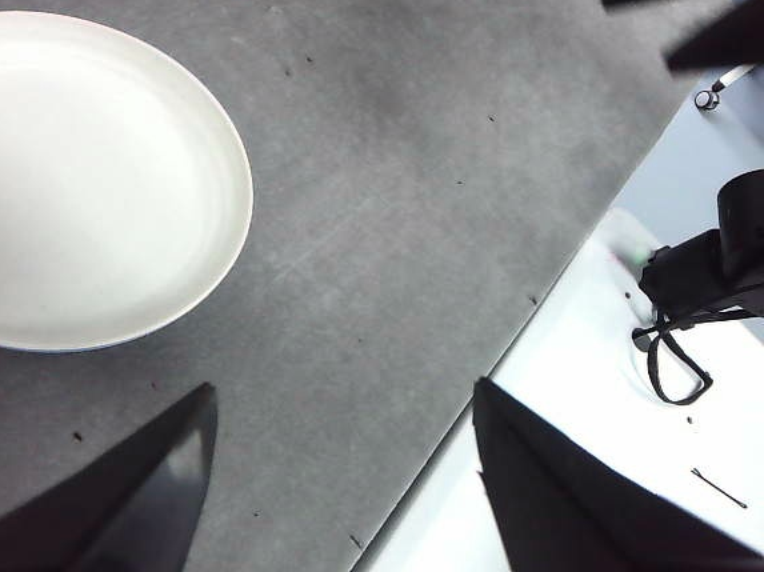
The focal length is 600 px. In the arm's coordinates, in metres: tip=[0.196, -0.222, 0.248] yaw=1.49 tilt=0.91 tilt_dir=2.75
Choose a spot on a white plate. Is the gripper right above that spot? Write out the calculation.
White plate: pixel (80, 206)
Spot straight below the gripper: (192, 509)
Error right in the picture ≈ -0.078 m
Error up in the picture ≈ 0.134 m
Picture right, in the arm's axes = (cos(yaw), sin(yaw)) = (cos(1.49), sin(1.49)) = (0.081, 0.997)
Picture up, in the arm's axes = (-sin(yaw), cos(yaw)) = (-0.997, 0.081)
Move = error right × picture right + error up × picture up = -0.078 × (0.081, 0.997) + 0.134 × (-0.997, 0.081) = (-0.140, -0.067) m
New position = tip + move = (0.196, -0.222) + (-0.140, -0.067) = (0.056, -0.289) m
Length of the move = √((-0.140)² + (-0.067)²) = 0.155 m
Lined up (within 0.02 m)? 0.155 ≥ 0.02, so no
